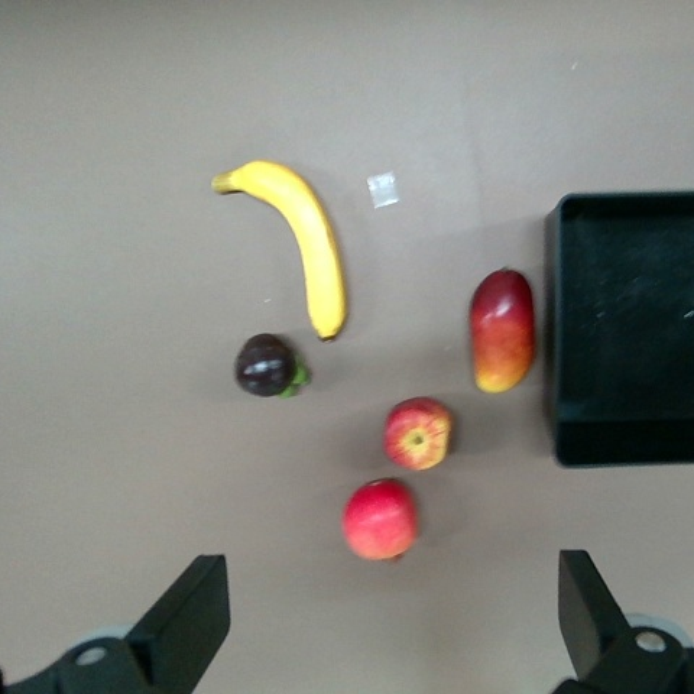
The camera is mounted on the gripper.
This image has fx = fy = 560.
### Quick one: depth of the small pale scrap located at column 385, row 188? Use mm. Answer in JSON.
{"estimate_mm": 552}

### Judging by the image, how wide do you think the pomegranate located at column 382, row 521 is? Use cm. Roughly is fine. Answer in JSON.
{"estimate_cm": 8}

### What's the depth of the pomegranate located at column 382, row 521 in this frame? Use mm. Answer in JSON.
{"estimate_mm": 560}

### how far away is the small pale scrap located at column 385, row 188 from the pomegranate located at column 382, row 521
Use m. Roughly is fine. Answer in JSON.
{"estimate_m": 0.33}

